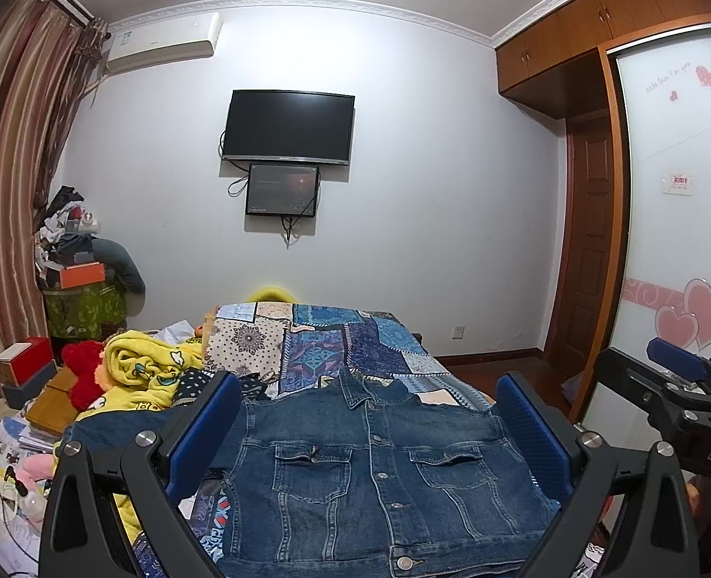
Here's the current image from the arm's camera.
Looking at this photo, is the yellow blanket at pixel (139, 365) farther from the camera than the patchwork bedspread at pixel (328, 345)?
No.
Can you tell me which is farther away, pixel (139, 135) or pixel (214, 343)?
pixel (139, 135)
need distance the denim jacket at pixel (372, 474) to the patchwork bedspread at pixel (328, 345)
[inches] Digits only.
20.6
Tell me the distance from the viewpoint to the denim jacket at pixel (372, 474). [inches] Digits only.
15.8
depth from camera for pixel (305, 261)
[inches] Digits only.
69.1
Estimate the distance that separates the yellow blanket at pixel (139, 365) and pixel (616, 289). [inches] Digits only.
66.1
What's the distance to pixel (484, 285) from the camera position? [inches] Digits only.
79.2
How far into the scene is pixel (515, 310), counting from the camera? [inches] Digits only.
83.3
